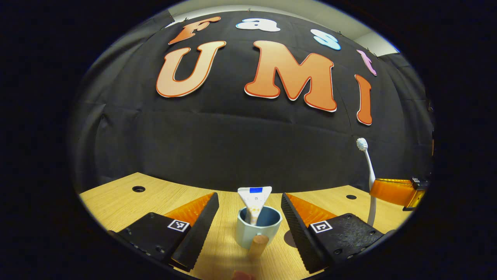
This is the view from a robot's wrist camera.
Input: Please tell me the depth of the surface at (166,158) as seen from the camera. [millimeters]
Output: 438 mm
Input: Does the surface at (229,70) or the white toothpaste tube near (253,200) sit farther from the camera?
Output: the surface at (229,70)
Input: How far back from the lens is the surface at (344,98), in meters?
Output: 0.415 m
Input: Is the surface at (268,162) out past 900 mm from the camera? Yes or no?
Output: no
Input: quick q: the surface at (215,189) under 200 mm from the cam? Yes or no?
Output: no
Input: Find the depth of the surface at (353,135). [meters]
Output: 0.445 m
